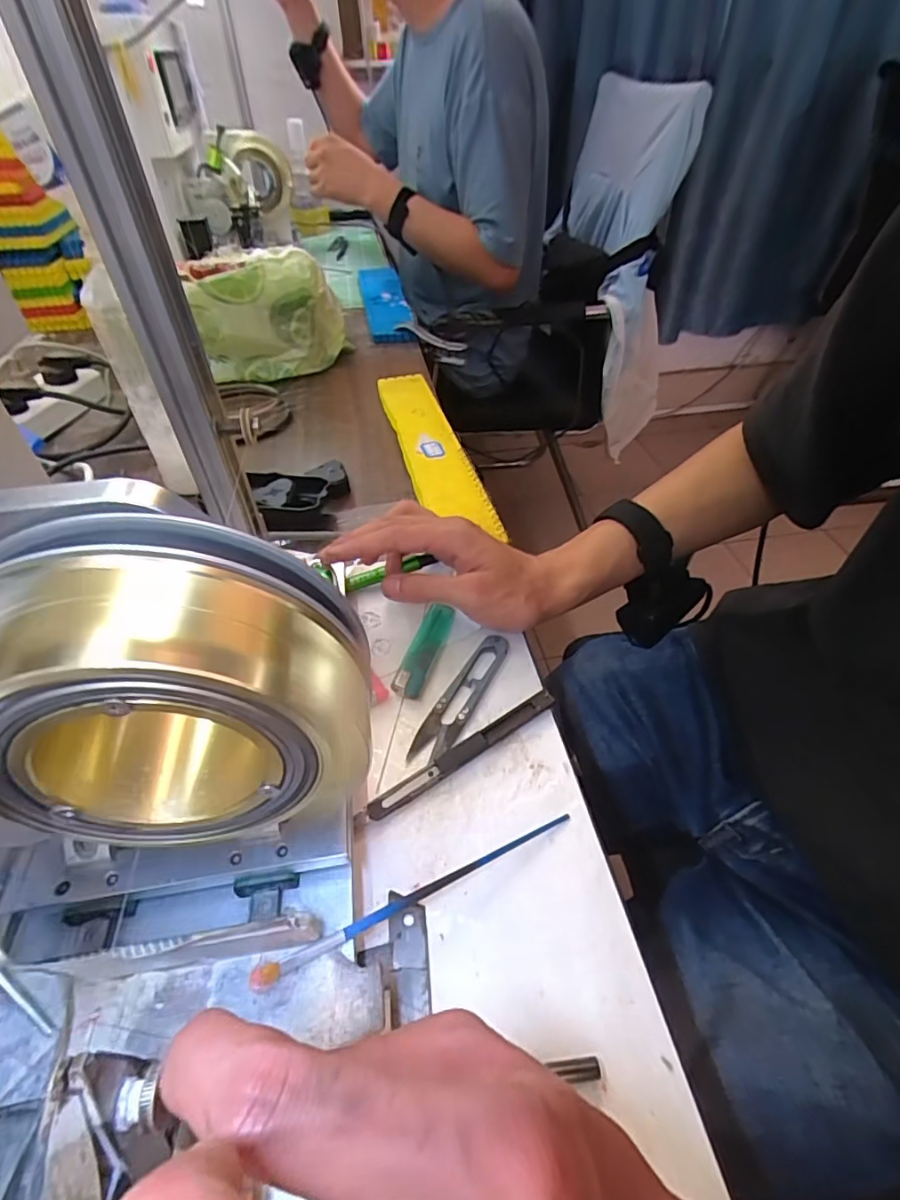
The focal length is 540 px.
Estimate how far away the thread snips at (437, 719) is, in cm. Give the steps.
Edge pixels: (495, 635), (409, 762)
Real size across the line of sight ≈ 9.8 cm
Apparent size = √((495 - 409)² + (762 - 635)²) = 153 px
Depth = focal length × real size / apparent size = 540 × 9.8 / 153 = 34.6 cm
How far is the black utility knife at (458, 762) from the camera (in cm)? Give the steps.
Edge pixels: (367, 818), (550, 695)
Real size across the line of sight ≈ 12.9 cm
Apparent size = √((550 - 367)² + (818 - 695)²) = 220 px
Depth = focal length × real size / apparent size = 540 × 12.9 / 220 = 31.7 cm
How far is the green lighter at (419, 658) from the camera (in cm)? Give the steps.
Edge pixels: (446, 606), (401, 698)
Real size across the line of sight ≈ 7.0 cm
Apparent size = √((446 - 401)² + (698 - 606)²) = 102 px
Depth = focal length × real size / apparent size = 540 × 7.0 / 102 = 37.1 cm
